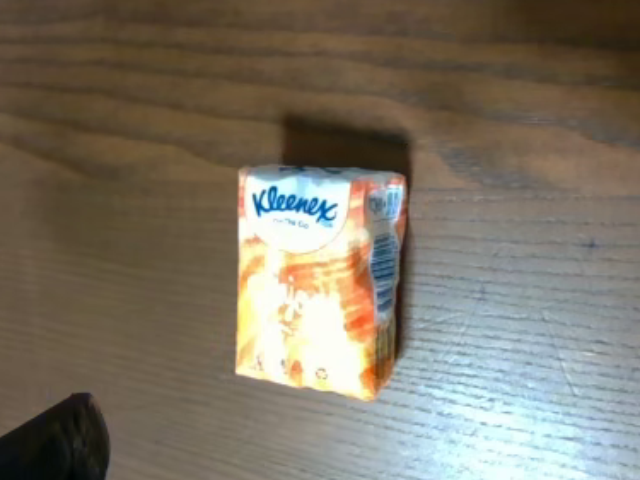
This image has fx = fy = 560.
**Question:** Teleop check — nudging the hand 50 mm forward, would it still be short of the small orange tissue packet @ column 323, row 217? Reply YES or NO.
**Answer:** YES.

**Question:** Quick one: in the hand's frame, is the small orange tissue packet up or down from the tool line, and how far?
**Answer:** 3 mm up.

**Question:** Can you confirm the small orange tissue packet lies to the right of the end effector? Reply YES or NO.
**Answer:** NO.

